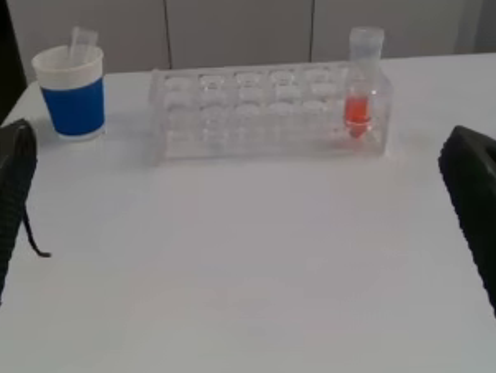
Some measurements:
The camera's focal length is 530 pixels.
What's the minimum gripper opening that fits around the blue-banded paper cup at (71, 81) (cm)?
6
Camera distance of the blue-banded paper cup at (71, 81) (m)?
0.56
